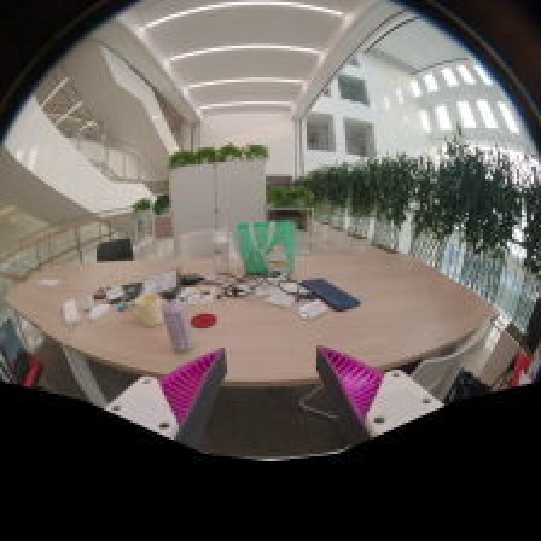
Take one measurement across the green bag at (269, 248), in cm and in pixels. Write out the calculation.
Real size ≈ 26.2 cm
Edges: (240, 248), (293, 248)
Size in the image = 293 - 240 = 53 px
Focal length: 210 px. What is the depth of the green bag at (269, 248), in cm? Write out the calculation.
Distance = focal length · real size / size in the image = 210 · 26.2 / 53 = 103.8 cm
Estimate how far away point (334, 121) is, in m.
5.772
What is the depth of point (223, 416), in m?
1.014
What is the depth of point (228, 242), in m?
1.000
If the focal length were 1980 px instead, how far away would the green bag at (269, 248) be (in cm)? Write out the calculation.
Distance = focal length · real size / size in the image = 1980 · 26.2 / 53 = 978.8 cm
